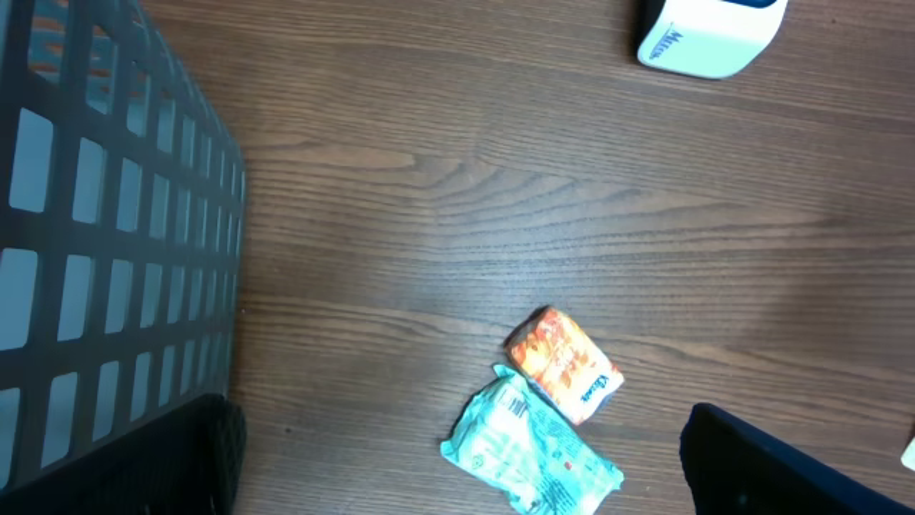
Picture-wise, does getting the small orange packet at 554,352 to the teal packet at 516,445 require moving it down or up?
down
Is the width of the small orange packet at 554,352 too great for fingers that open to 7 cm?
no
